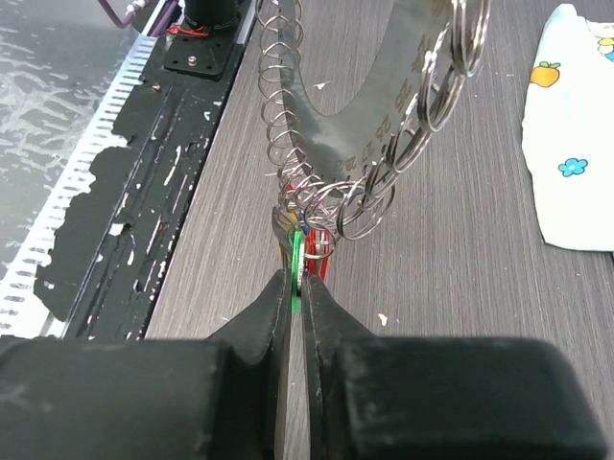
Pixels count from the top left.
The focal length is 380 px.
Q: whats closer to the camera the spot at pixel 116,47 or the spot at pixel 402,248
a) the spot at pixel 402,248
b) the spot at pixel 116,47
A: a)
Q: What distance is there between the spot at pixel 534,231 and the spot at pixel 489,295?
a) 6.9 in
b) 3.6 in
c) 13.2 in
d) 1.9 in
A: b)
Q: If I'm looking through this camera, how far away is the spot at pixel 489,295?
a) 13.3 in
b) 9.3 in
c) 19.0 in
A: a)
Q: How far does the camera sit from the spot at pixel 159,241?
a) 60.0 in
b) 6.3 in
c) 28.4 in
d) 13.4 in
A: d)
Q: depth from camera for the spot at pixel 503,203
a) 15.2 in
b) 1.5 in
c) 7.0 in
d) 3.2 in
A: a)
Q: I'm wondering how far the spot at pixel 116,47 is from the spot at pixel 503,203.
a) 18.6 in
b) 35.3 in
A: a)
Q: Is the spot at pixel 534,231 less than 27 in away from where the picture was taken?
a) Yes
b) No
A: a)
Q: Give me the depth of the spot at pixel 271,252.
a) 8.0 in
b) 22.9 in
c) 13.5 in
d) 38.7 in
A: c)
